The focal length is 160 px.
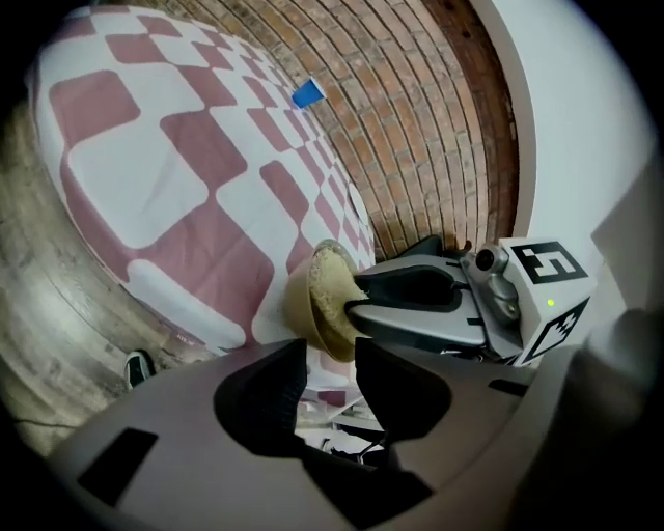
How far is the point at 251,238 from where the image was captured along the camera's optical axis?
5.09 inches

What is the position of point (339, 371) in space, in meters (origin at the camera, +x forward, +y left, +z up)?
(0.195, -0.010, -0.148)

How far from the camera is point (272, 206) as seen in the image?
0.533ft

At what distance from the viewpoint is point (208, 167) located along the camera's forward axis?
100mm

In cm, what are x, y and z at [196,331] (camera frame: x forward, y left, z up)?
(7.7, 8.6, -4.2)

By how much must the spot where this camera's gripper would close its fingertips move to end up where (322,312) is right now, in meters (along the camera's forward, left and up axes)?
(0.001, 0.016, 0.019)

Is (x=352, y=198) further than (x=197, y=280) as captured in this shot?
Yes

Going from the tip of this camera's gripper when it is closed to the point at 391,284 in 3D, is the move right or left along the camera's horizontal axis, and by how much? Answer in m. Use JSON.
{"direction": "right", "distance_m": 0.048}

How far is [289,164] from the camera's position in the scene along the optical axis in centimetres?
21.7

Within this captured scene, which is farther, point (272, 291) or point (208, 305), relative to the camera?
point (272, 291)

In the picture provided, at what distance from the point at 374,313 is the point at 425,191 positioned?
66.3 cm

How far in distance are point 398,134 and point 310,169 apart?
1.344 feet

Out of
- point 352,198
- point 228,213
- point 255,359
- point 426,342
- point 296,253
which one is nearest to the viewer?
point 255,359

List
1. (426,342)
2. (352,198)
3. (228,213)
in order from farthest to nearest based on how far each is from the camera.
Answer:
(352,198) > (228,213) > (426,342)

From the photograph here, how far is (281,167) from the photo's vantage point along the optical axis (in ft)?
0.639

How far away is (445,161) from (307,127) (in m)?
0.506

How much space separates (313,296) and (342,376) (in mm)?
165

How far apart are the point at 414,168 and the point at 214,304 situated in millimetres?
691

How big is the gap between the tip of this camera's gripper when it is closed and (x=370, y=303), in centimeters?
3.3

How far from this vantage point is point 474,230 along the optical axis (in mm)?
623

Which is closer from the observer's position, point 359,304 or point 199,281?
point 199,281

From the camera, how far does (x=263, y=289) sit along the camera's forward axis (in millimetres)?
127

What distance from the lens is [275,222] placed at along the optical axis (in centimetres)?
16.1

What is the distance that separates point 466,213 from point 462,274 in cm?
71.0

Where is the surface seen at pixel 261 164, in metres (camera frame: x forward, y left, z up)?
(0.161, 0.085, 0.122)

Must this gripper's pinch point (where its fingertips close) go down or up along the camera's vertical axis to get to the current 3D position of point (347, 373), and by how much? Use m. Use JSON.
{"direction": "down", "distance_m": 0.109}

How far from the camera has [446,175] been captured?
491 millimetres
